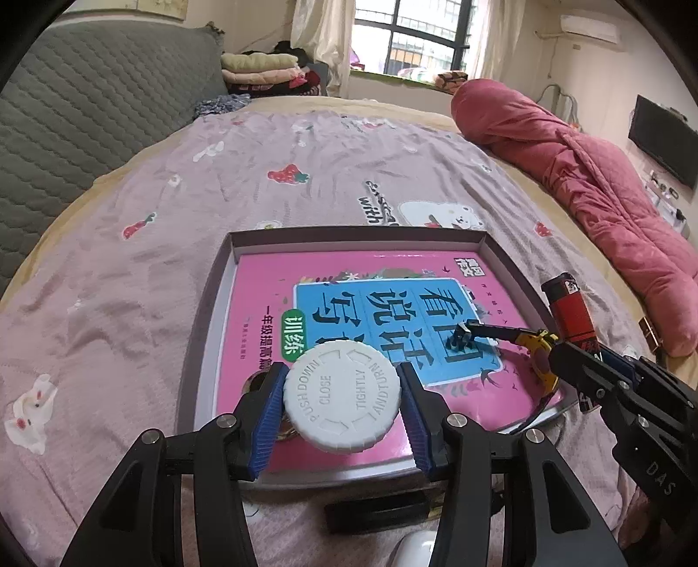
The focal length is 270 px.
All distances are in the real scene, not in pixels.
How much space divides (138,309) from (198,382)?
0.114 m

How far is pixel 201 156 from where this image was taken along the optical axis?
1.504ft

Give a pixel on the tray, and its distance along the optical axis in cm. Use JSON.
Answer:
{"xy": [210, 305], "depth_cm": 19.9}

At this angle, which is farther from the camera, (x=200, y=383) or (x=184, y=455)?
(x=200, y=383)

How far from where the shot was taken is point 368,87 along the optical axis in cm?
207.4

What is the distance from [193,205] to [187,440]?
36.3cm

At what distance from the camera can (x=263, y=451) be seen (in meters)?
0.076

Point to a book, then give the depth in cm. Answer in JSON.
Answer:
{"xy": [271, 297], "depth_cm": 23.5}

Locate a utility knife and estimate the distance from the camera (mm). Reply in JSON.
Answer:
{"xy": [506, 336], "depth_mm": 200}

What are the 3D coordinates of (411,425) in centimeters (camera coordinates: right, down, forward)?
(2.4, 4.6, 8.8)

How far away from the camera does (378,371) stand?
110 mm

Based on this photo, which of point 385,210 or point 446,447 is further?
point 385,210

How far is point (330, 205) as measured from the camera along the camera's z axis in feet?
1.203

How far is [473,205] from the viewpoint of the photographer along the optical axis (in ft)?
1.395

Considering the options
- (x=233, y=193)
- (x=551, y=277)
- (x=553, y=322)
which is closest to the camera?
(x=553, y=322)

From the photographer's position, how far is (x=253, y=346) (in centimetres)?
19.8

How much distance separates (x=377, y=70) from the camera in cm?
237.3

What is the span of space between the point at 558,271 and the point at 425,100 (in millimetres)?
2829

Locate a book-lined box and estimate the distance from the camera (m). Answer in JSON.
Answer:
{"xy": [502, 257], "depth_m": 0.272}

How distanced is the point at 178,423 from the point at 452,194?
51.3 cm

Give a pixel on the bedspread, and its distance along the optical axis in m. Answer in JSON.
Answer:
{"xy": [131, 218], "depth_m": 0.304}

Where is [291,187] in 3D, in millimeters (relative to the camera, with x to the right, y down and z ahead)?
(-83, -176, 393)
